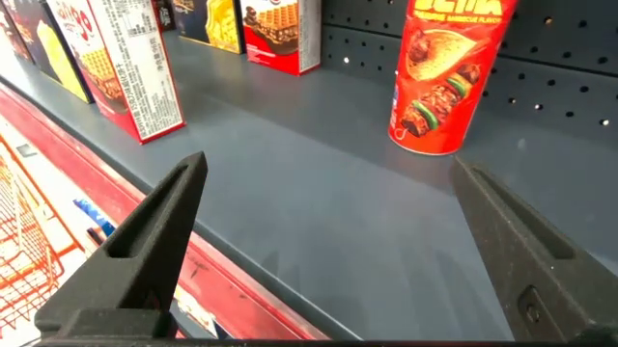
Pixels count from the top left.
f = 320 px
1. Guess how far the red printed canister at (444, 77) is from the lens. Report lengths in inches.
Roughly 10.2 inches from the viewpoint.
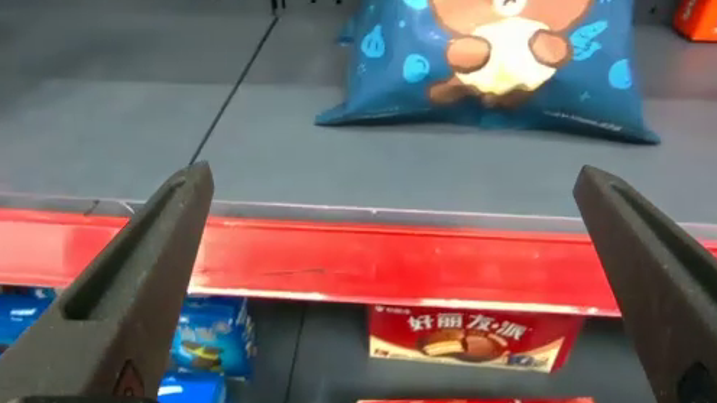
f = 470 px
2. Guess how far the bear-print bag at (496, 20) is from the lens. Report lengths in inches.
Roughly 10.7 inches from the viewpoint.
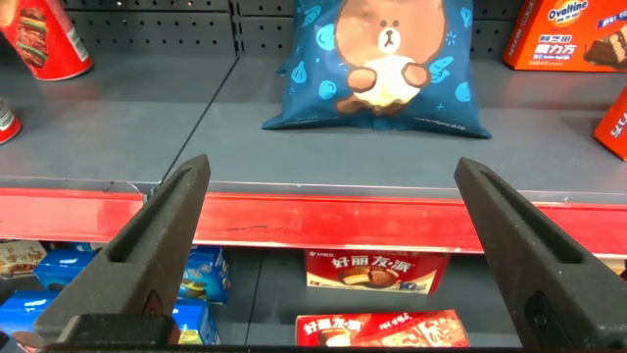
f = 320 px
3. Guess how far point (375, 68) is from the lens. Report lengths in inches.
Roughly 11.1 inches from the viewpoint.
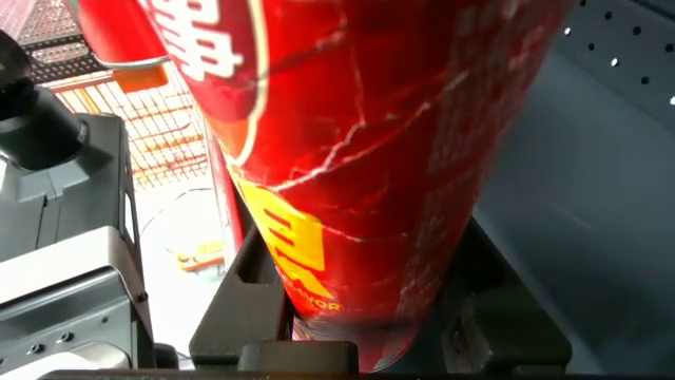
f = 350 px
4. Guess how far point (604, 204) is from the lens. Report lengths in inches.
Roughly 9.1 inches from the viewpoint.
